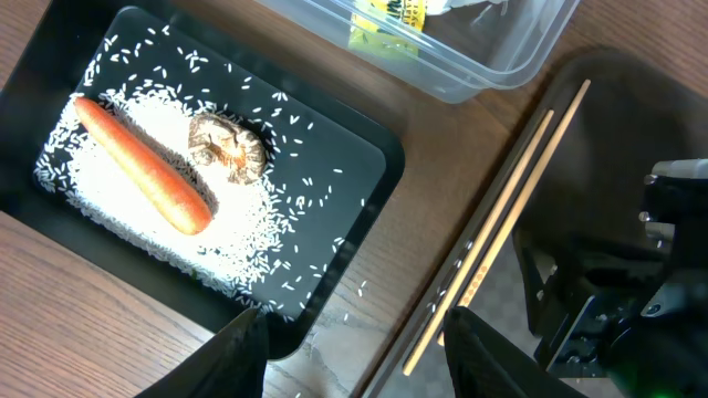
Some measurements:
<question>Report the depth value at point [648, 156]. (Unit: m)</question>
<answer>0.29 metres</answer>
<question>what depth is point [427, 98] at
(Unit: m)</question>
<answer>0.29 metres</answer>
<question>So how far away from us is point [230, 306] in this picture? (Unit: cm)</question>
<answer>29 centimetres</answer>
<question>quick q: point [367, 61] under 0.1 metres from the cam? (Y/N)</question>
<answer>N</answer>
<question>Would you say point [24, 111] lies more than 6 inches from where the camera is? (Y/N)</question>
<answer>Y</answer>
